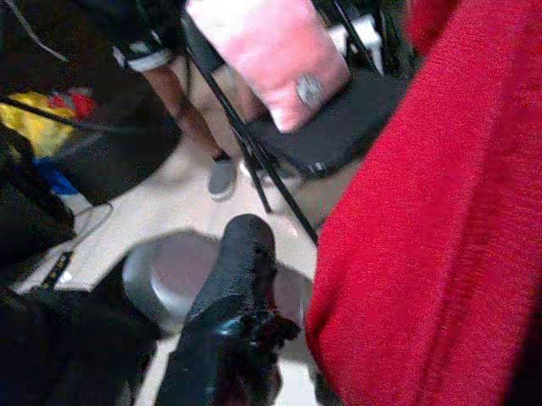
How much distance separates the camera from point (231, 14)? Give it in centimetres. 75 cm
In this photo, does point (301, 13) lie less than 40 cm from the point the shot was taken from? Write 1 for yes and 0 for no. 0
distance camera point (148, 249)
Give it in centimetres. 30 cm
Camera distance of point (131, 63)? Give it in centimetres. 114 cm
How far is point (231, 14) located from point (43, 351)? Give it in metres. 0.74 m
